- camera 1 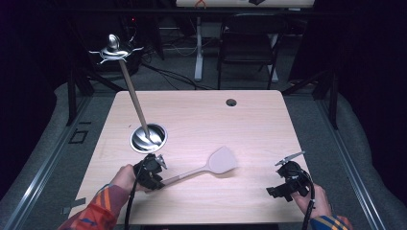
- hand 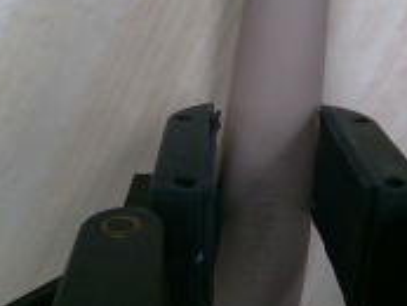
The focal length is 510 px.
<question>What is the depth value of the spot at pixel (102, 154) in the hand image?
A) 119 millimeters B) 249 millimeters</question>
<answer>A</answer>
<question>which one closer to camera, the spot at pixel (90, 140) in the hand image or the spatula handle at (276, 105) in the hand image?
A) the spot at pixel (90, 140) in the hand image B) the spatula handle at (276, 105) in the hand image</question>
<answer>B</answer>
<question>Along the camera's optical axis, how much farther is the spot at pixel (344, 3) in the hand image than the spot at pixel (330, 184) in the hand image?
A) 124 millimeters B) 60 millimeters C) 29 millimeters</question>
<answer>C</answer>
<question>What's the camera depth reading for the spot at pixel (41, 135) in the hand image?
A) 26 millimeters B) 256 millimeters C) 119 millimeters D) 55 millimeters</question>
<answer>C</answer>
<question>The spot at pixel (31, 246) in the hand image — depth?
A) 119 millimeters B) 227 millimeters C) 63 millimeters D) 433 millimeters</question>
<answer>A</answer>
